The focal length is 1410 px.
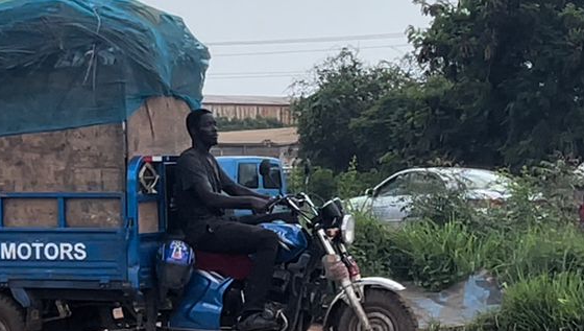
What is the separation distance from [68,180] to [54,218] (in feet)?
1.06

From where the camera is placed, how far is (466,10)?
32619 mm

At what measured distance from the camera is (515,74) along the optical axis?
106 ft

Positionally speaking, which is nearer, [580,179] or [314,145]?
[580,179]

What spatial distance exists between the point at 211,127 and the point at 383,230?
23.5ft

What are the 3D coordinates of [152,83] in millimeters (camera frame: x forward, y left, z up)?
(11351, 1118, 661)

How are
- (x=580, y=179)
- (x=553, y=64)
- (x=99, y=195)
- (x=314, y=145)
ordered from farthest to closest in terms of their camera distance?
(x=314, y=145) → (x=553, y=64) → (x=580, y=179) → (x=99, y=195)

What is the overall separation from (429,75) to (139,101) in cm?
2464

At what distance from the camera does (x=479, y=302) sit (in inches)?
642

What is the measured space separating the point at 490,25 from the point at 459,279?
15880 millimetres

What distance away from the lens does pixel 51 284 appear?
11113 millimetres

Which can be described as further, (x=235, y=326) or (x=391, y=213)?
(x=391, y=213)

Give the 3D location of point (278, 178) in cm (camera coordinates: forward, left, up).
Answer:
(1257, 12, -11)

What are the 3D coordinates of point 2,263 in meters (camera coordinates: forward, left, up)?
(11.23, 2.31, -0.78)

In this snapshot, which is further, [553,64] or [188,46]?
[553,64]

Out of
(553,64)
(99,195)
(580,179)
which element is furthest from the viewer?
(553,64)

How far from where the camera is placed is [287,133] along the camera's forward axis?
181 feet

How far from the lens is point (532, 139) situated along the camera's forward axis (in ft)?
103

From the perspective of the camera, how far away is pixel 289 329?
10896 mm

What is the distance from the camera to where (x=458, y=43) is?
106ft

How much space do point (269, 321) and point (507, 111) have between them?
22.4m

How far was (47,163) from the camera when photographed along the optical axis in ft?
36.8

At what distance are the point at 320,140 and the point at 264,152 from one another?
5.56ft
